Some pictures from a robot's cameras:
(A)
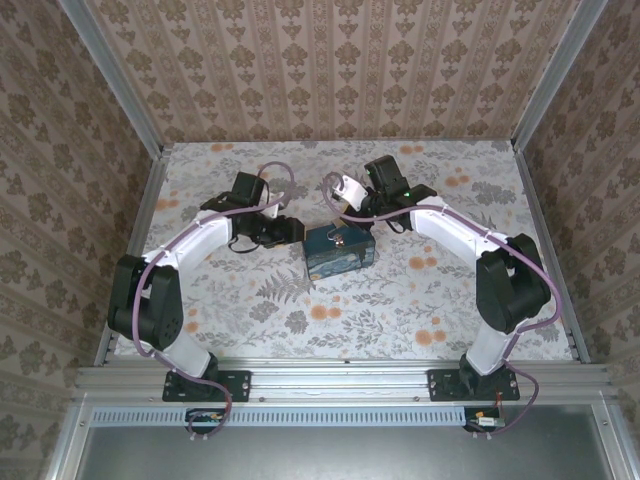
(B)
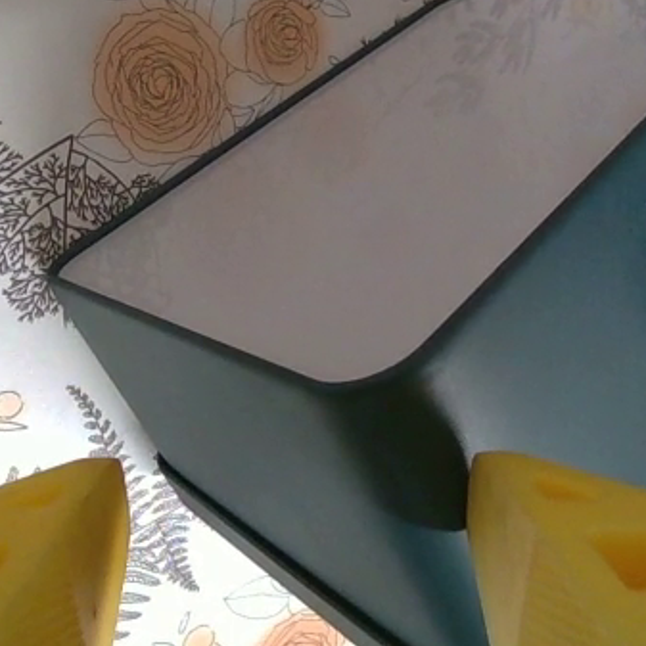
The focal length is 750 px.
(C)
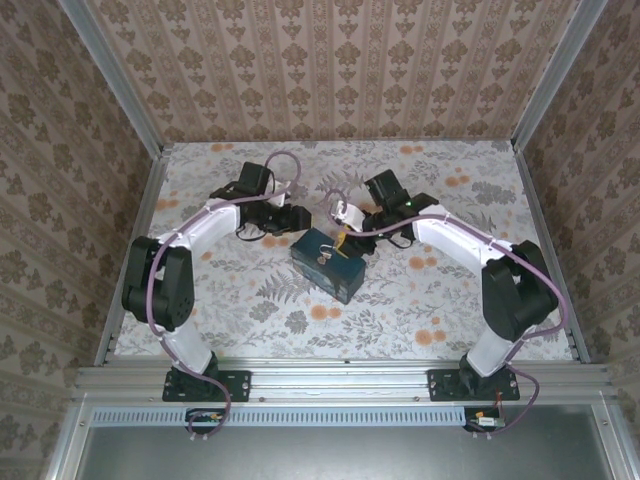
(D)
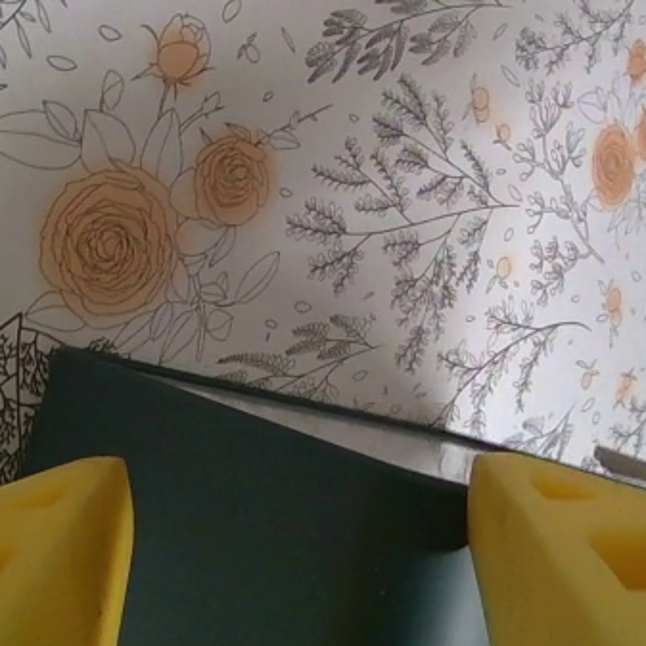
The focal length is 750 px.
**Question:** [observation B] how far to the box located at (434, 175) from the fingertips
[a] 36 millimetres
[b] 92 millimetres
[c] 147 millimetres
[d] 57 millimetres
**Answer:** d

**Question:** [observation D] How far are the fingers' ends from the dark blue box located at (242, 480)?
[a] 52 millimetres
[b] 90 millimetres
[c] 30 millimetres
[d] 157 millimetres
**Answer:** c

